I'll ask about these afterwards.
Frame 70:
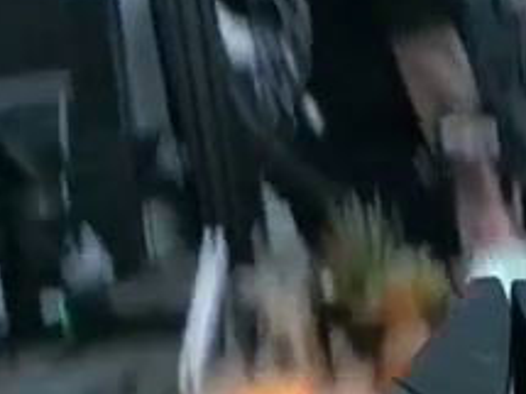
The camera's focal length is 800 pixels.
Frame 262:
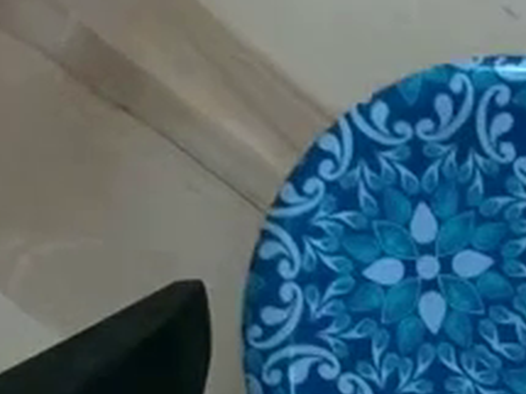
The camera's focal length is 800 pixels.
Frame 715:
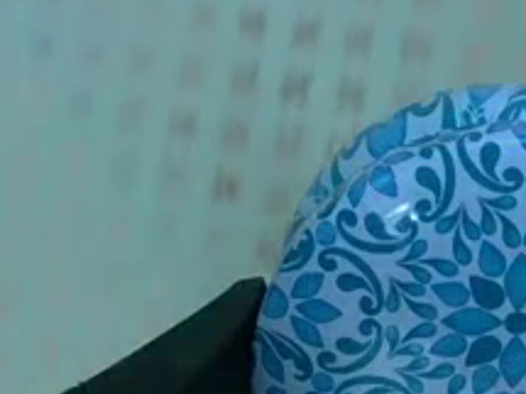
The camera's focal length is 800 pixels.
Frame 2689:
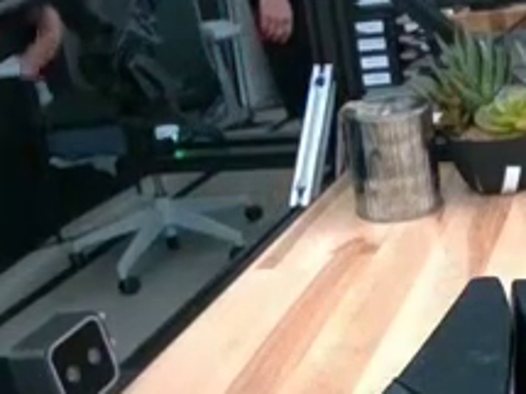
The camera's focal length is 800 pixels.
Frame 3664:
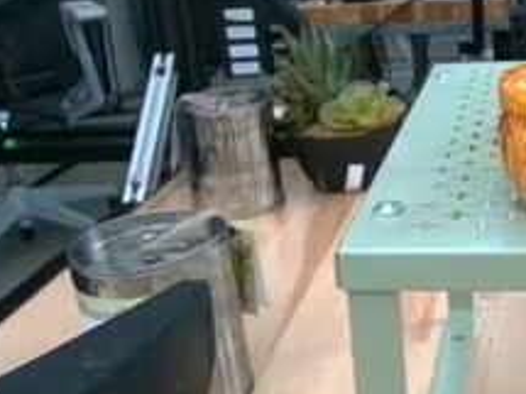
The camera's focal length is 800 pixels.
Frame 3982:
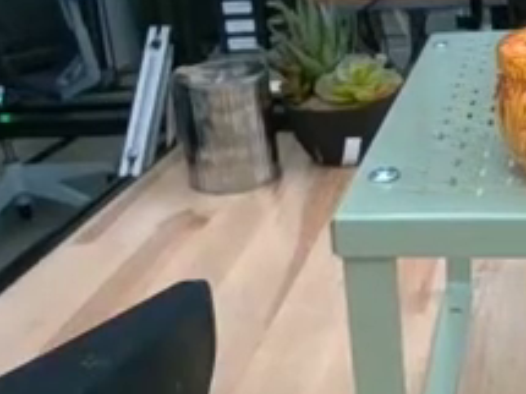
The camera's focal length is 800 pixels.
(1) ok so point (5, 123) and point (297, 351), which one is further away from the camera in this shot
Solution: Point (5, 123).
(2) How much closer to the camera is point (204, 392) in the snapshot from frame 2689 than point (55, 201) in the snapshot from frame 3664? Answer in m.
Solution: 2.272 m.
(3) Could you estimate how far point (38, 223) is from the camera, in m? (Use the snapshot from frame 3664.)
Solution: 2.801 m.
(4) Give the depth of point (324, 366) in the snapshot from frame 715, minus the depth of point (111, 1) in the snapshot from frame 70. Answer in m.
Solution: -3.599 m.
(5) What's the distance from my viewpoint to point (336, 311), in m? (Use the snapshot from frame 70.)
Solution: 0.703 m.
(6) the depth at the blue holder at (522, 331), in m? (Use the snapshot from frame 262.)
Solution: 0.082 m.
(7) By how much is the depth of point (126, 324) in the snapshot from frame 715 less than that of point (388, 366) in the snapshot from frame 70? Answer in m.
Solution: 0.289 m.
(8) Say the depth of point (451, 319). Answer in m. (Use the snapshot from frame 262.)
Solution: 0.085 m.
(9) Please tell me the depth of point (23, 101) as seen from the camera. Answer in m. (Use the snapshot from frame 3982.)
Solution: 0.903 m.
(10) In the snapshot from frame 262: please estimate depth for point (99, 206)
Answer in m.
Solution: 0.142 m.
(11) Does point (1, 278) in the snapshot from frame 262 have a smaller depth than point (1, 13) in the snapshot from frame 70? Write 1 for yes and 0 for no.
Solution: 1
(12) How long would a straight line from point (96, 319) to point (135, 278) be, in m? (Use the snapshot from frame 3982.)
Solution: 0.047 m.
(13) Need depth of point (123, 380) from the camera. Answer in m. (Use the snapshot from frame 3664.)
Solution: 0.085 m.
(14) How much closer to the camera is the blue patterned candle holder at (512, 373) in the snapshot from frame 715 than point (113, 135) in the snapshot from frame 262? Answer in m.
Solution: 0.058 m.
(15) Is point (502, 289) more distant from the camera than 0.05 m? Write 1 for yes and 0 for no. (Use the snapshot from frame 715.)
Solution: 1
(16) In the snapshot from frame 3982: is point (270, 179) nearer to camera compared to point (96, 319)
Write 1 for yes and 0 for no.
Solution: 0
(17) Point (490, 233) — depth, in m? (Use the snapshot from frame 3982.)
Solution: 0.197 m.
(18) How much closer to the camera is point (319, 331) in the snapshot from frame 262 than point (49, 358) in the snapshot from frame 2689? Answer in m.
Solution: 0.356 m.
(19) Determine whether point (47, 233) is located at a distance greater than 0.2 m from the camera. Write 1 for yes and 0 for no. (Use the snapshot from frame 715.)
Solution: 1
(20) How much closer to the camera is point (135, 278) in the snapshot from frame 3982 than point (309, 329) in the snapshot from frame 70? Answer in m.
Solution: 0.138 m.
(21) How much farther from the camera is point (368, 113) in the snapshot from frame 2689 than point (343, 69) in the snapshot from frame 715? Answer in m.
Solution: 0.327 m.
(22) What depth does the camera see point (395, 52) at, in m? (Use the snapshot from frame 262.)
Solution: 0.130 m.
